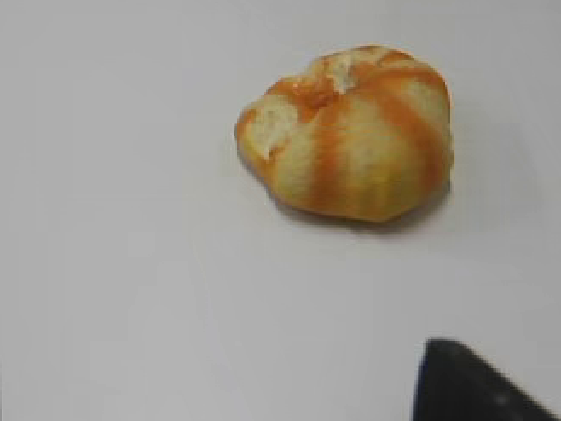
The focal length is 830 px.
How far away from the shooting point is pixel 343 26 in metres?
0.502

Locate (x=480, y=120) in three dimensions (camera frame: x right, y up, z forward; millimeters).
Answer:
(106, 49, 463)

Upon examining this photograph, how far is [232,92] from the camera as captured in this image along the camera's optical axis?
0.464 m

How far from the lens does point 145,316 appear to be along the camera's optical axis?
14.80 inches

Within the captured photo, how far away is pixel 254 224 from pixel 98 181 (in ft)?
0.274

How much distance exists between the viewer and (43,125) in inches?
17.28

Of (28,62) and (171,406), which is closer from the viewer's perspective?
(171,406)

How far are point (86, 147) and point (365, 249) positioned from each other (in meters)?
0.154

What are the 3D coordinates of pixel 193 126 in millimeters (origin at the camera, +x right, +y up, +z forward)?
(-47, 45, 446)

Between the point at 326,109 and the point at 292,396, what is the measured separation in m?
0.134

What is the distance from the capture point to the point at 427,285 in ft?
1.308

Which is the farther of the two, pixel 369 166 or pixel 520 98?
pixel 520 98

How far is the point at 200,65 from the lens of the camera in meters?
0.475

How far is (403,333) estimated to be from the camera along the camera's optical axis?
38.2cm

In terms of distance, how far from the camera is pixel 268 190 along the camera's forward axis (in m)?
0.425

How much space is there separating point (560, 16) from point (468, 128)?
11.5 centimetres

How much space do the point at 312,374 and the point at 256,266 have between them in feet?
0.192

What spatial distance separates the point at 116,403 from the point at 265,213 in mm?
120

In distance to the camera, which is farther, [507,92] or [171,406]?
[507,92]

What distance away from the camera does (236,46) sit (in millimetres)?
487

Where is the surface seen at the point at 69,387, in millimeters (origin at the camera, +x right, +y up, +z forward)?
(-90, -76, 352)
